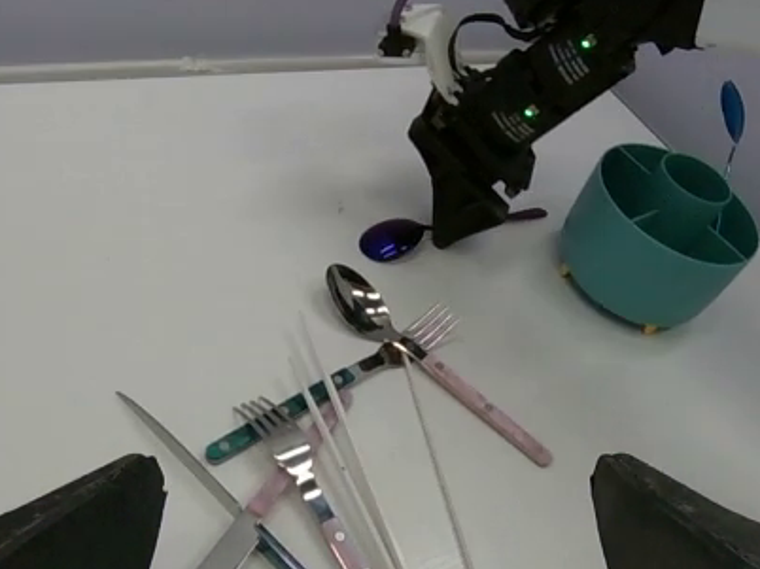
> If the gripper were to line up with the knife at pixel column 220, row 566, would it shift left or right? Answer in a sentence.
Relative to the end effector, the knife at pixel column 220, row 566 falls on the left.
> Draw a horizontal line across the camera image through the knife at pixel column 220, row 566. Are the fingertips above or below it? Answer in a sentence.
The fingertips appear above the knife at pixel column 220, row 566 in the camera image.
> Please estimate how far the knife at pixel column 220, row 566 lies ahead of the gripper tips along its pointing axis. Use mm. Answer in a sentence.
For the fingertips to be even with the knife at pixel column 220, row 566, the arm must advance 95mm.
